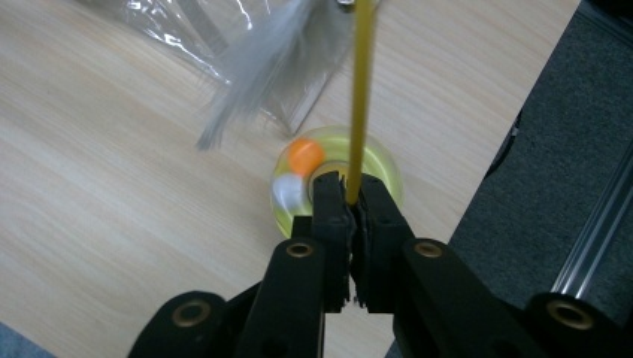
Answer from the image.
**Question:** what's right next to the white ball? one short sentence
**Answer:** An orange ball is next to the white ball.

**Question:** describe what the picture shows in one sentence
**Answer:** A black gripper holds a thin yellow stick above a pale wood-grain table with a round yellow-green item, an orange and a white ball, a grey feathery object and clear plastic packaging.

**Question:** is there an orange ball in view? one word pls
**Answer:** Yes

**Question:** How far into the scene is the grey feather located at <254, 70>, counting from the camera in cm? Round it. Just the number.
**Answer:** 26

